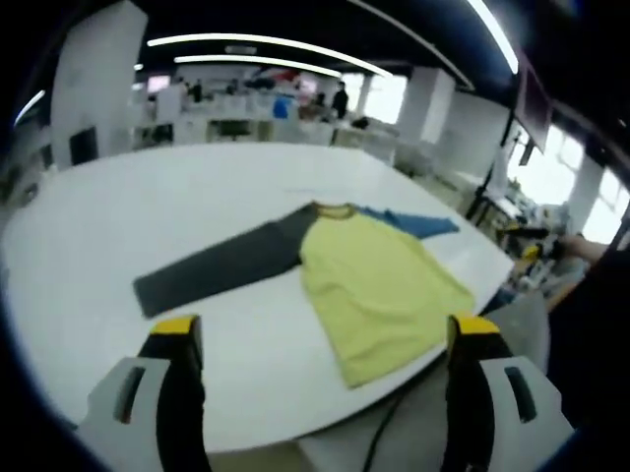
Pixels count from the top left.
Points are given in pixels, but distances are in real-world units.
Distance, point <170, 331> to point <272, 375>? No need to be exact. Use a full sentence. Between point <170, 331> and point <272, 375>, the distance is 0.2 m.
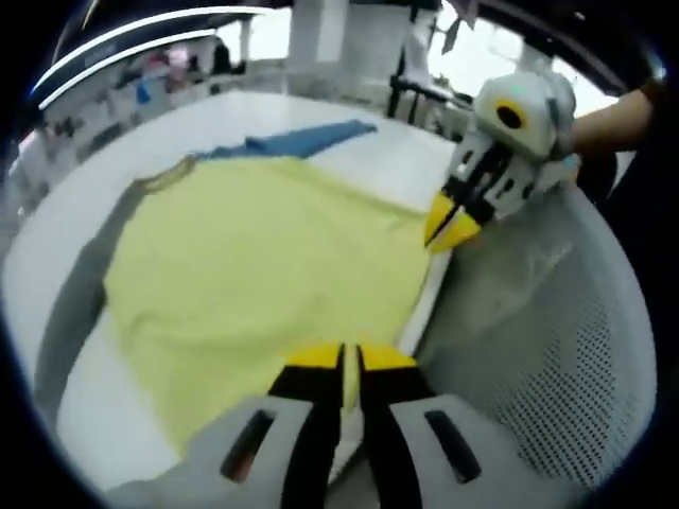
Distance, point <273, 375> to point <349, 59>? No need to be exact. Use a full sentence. Between point <273, 375> and point <349, 59>, the distance is 5.0 m.
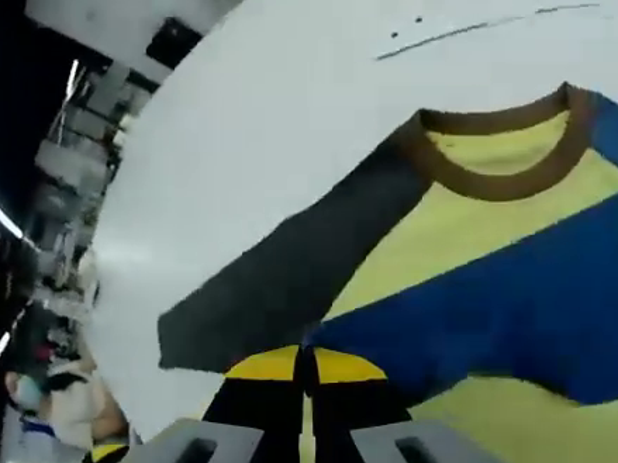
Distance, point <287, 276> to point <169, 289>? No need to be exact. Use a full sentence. Between point <287, 276> and point <169, 289>, the distance is 0.3 m.
